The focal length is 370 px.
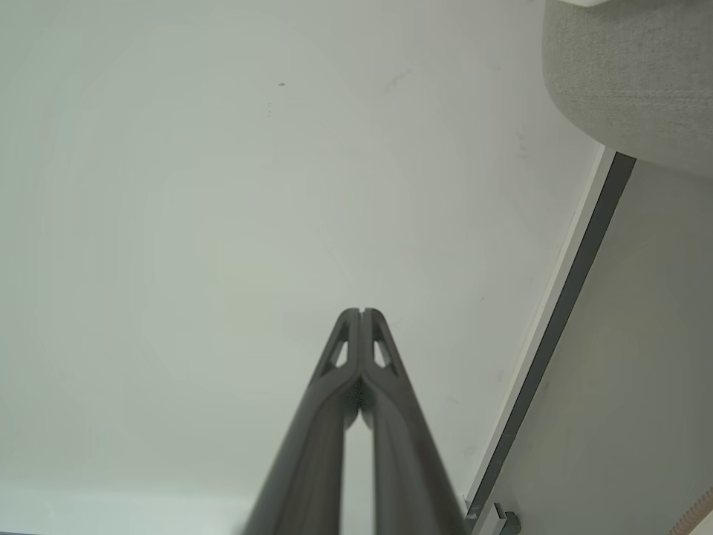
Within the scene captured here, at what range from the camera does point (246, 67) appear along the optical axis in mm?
528

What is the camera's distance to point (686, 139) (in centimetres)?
21.1

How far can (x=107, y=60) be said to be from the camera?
0.516 meters

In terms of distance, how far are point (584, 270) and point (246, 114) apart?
0.654 meters

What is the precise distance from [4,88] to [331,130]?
0.467m

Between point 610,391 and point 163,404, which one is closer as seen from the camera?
point 610,391

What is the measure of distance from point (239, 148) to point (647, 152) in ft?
1.670

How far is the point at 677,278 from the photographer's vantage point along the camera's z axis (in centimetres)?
50.4

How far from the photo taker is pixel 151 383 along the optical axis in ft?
2.480

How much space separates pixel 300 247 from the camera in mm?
645

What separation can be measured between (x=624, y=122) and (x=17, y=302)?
0.920 m

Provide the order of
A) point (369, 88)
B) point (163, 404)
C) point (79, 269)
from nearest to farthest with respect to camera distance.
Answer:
point (369, 88)
point (79, 269)
point (163, 404)

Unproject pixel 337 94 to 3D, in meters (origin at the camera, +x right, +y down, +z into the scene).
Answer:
(-0.028, -0.250, 0.547)

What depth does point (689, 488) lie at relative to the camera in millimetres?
439

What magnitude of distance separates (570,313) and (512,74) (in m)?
0.468

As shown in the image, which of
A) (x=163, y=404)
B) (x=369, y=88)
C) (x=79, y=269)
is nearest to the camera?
(x=369, y=88)

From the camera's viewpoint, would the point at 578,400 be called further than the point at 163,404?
No

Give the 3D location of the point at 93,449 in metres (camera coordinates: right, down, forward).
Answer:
(-0.629, 0.432, 0.829)

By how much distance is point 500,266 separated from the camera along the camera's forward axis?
679 millimetres

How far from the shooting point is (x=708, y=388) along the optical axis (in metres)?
0.438

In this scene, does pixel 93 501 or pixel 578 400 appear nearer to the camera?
pixel 578 400

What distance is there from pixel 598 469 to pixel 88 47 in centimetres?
104.2

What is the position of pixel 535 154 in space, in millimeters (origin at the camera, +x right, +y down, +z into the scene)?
(290, -184, 595)
